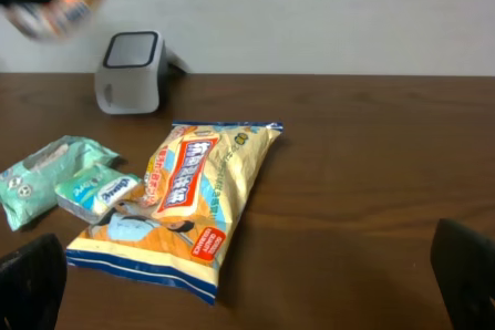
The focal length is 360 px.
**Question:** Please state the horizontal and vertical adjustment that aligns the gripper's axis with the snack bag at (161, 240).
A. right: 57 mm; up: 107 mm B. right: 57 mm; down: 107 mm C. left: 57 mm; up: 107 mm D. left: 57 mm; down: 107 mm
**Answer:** D

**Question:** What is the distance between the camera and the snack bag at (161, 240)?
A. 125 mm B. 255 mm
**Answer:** B

